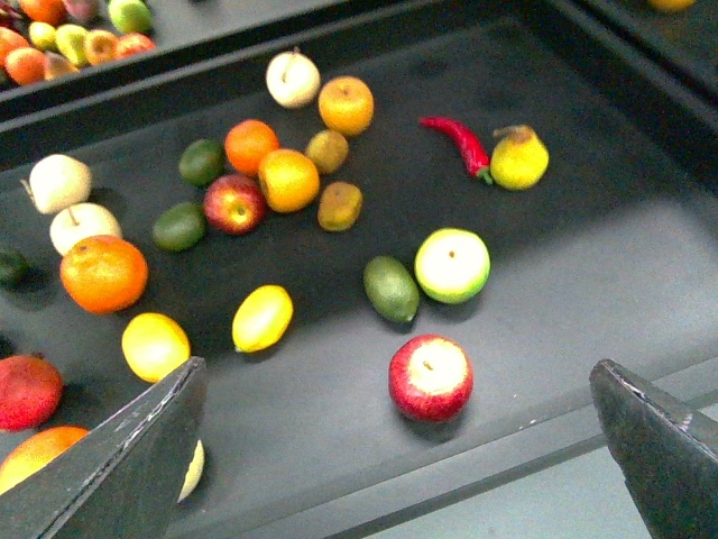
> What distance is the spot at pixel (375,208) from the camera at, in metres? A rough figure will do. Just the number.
0.62
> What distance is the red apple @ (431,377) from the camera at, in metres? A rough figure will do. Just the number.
0.41
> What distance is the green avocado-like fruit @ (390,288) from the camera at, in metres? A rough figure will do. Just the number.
0.50
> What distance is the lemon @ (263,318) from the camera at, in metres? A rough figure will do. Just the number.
0.50
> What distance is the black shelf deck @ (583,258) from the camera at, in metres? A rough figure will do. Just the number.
0.54
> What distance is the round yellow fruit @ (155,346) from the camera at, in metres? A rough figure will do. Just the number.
0.49
